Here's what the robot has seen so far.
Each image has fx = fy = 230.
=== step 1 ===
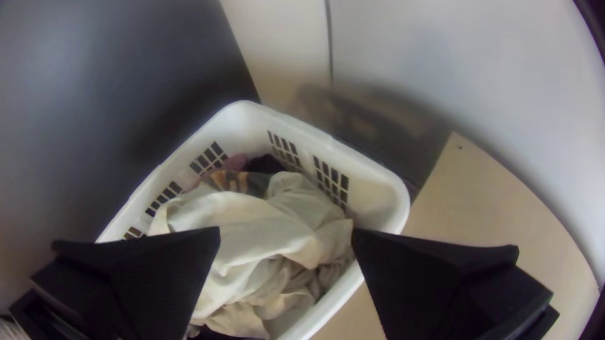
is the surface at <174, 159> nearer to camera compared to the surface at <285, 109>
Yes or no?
yes
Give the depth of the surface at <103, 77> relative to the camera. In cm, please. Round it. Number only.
52
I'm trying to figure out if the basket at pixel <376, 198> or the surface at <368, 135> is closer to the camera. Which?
basket at pixel <376, 198>
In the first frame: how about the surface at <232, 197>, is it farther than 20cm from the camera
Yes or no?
yes
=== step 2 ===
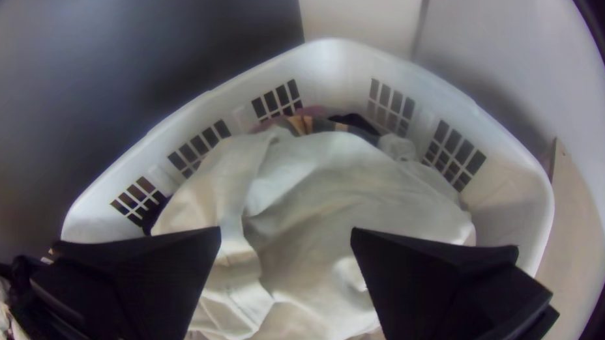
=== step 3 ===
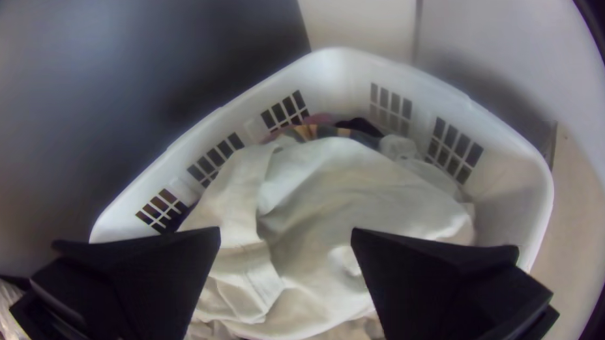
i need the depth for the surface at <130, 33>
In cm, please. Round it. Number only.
45
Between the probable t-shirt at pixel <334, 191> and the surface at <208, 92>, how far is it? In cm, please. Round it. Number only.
76
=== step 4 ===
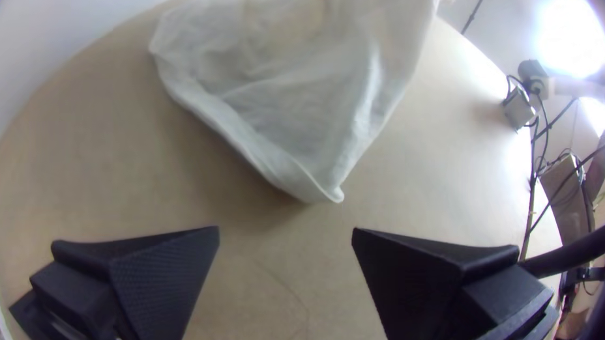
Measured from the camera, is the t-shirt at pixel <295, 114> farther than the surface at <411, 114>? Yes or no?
no
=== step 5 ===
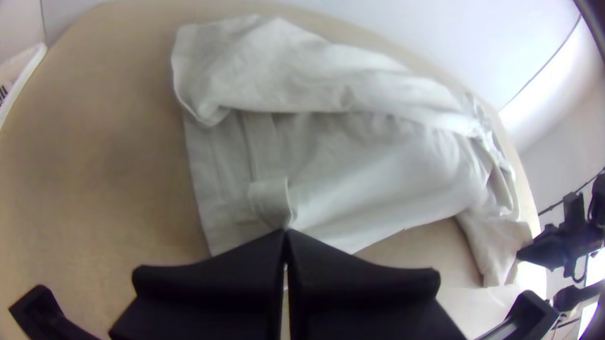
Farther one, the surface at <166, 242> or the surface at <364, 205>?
surface at <364, 205>
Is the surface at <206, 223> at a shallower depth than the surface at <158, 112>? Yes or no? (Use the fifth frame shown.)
yes
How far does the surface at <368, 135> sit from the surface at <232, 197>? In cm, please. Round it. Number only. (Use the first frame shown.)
53
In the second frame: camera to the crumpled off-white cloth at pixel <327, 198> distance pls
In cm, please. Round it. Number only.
17
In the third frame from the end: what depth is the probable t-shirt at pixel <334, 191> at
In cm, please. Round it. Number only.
20
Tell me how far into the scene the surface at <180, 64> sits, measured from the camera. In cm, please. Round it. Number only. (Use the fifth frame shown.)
17
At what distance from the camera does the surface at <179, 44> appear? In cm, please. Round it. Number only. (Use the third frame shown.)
59
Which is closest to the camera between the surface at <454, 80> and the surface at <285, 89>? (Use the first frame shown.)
surface at <454, 80>
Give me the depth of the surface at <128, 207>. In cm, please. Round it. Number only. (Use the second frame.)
27
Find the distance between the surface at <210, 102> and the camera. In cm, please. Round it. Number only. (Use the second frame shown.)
28
